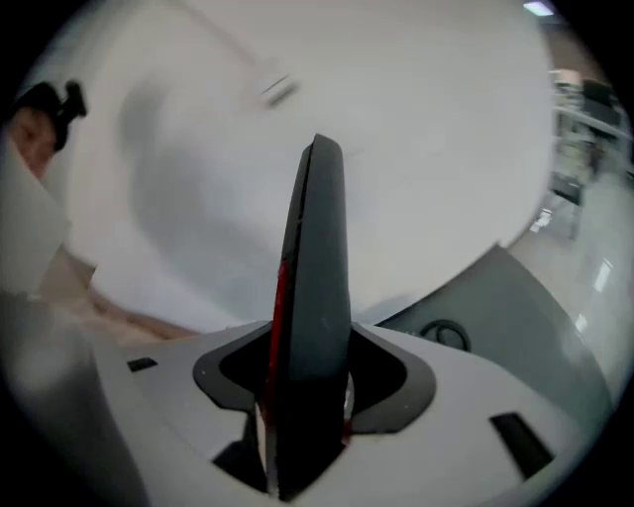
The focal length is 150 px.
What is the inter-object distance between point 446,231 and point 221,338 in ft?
2.338

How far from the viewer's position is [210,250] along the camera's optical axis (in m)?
0.469

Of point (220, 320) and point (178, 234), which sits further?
point (220, 320)

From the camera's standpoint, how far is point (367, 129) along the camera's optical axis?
299mm

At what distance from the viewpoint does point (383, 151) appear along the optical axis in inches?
13.05

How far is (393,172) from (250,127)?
39.8 centimetres

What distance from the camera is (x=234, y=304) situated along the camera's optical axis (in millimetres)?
633

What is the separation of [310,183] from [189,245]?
1.862 feet

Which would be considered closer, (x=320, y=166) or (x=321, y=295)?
(x=321, y=295)

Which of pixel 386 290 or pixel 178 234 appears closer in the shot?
pixel 178 234

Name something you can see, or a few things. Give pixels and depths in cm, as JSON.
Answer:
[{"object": "black floor nozzle", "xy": [315, 288], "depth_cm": 9.7}]

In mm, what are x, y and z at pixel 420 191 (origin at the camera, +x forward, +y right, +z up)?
(395, 323, 197)

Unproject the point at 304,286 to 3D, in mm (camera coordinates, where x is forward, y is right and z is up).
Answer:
(95, -8, -21)

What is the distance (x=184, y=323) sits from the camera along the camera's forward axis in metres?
0.653

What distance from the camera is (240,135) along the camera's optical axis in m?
0.291

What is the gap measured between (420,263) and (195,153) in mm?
887

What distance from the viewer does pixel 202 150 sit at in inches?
11.64

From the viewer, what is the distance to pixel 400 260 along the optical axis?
0.553 meters
